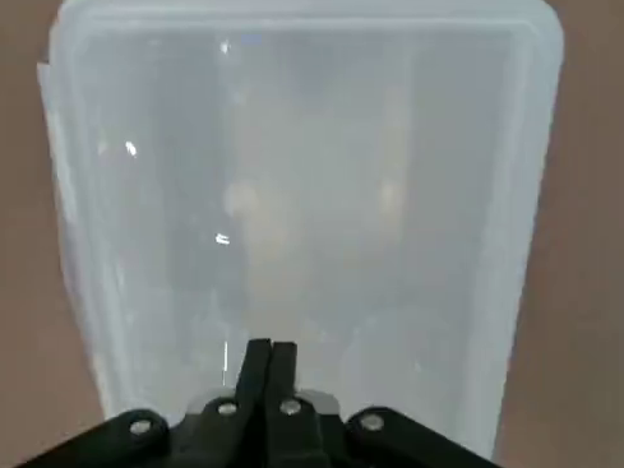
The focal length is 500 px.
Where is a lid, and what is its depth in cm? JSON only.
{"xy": [291, 189], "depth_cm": 25.8}
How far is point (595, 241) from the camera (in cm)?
31.2
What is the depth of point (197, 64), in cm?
23.4
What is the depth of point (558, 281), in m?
0.32
